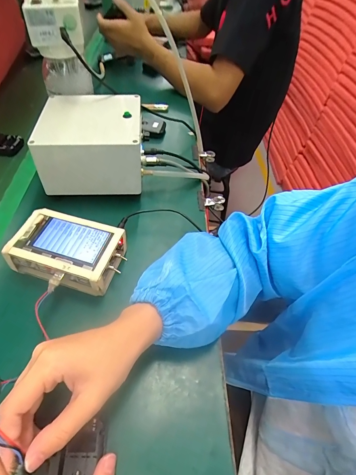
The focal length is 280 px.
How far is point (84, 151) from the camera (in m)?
0.424
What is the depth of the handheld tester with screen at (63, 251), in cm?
37.9
